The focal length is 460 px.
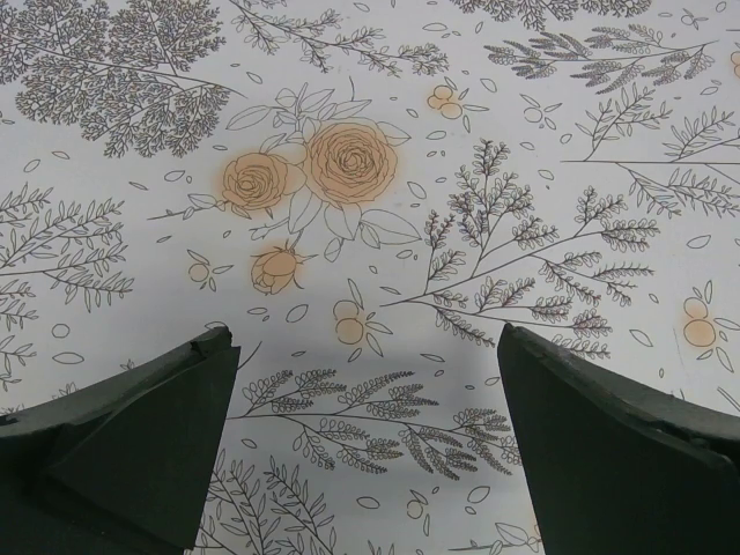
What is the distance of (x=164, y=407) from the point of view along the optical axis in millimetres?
98

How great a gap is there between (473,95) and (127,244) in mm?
160

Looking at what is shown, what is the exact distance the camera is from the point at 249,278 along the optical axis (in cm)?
17.8

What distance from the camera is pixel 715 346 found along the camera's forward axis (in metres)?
0.176

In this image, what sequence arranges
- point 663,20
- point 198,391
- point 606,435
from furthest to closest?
1. point 663,20
2. point 198,391
3. point 606,435

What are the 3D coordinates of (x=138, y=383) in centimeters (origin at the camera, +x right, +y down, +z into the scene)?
(-4.9, 2.1, 9.5)

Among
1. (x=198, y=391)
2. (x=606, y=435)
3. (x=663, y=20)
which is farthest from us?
(x=663, y=20)

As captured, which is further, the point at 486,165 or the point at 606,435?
the point at 486,165

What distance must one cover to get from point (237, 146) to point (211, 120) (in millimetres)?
17

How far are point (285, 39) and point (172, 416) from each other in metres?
0.177

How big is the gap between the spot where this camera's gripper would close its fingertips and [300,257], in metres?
0.050

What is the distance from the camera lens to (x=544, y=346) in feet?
0.395

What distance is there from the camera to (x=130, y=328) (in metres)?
0.171

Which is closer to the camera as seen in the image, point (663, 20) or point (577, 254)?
point (577, 254)

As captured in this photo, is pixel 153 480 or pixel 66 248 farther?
pixel 66 248

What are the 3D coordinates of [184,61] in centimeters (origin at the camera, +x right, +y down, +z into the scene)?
(-8.5, -10.0, 20.2)

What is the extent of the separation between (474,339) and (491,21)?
152 millimetres

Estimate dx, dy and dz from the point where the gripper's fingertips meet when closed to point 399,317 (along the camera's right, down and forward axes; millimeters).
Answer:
(12, -5, 26)

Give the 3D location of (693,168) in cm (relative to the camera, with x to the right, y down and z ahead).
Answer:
(14.0, -5.1, 19.6)

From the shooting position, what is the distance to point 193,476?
0.373 ft

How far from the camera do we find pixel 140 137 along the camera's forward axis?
19.2 centimetres

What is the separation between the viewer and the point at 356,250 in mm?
182

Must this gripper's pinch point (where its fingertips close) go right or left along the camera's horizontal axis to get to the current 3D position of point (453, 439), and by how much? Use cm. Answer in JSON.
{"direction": "right", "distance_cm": 3.1}

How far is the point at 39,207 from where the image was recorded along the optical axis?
0.183m

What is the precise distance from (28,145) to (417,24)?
17.9cm

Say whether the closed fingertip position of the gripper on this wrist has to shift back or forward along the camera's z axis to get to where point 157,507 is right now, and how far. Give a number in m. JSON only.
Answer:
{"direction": "back", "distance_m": 0.054}
